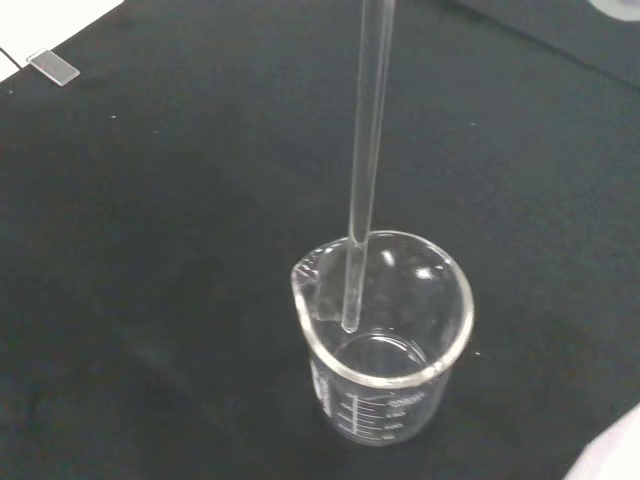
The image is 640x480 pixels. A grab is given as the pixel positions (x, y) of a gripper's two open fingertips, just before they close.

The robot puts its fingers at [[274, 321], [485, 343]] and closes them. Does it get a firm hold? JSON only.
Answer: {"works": true}

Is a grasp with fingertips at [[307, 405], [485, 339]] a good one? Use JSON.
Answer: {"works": true}

